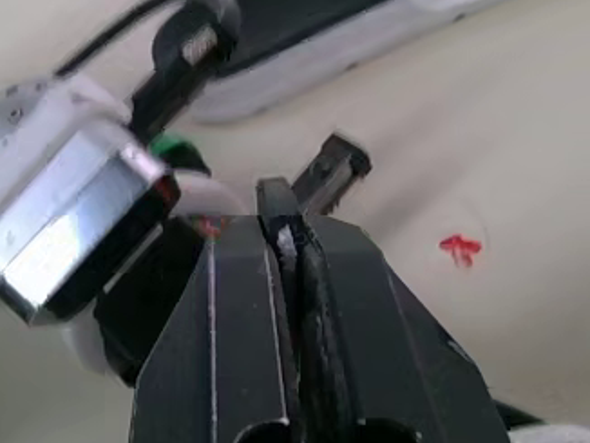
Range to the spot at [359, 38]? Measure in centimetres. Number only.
30.7
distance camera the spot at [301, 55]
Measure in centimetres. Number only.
30.7
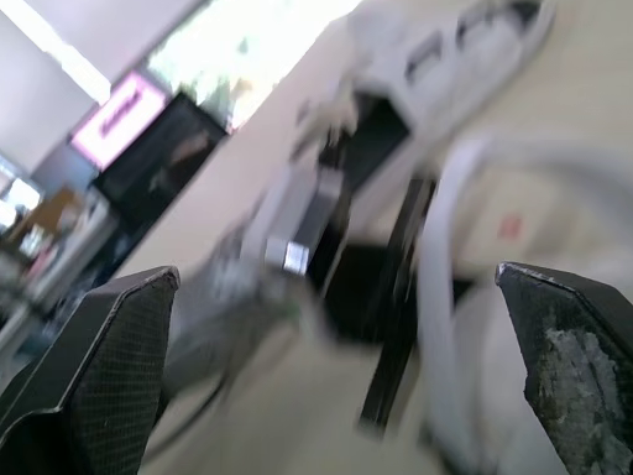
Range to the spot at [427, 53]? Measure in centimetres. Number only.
35.6
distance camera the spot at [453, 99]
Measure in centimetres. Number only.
36.4
